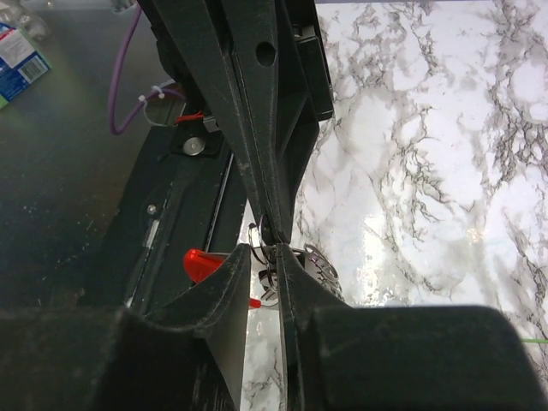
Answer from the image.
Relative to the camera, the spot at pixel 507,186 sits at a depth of 37.6 cm.
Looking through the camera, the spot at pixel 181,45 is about 13.6 cm away.
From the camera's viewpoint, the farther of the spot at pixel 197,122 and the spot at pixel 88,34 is the spot at pixel 88,34.
